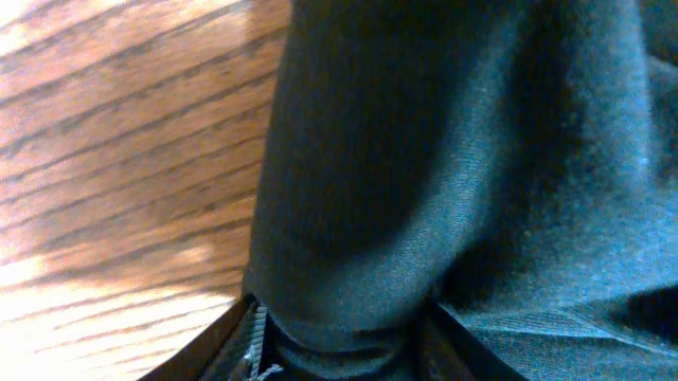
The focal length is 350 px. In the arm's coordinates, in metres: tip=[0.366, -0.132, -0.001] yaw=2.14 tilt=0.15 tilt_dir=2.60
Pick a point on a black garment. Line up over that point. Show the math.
Black garment: pixel (469, 178)
Where the gripper would land: (336, 313)
Gap right in the picture ≈ 0.031 m
Gap up in the picture ≈ 0.041 m
Picture right, in the arm's axes = (cos(yaw), sin(yaw)) = (cos(2.14), sin(2.14)) = (-0.539, 0.842)
Picture up, in the arm's axes = (-sin(yaw), cos(yaw)) = (-0.842, -0.539)
Move = gap right × picture right + gap up × picture up = 0.031 × (-0.539, 0.842) + 0.041 × (-0.842, -0.539) = (-0.051, 0.004) m
New position = tip + move = (0.366, -0.132) + (-0.051, 0.004) = (0.315, -0.128) m
Distance to move = √((-0.051)² + 0.004²) = 0.051 m
Lined up before the move (within 0.02 m)? 0.051 ≥ 0.02, so no
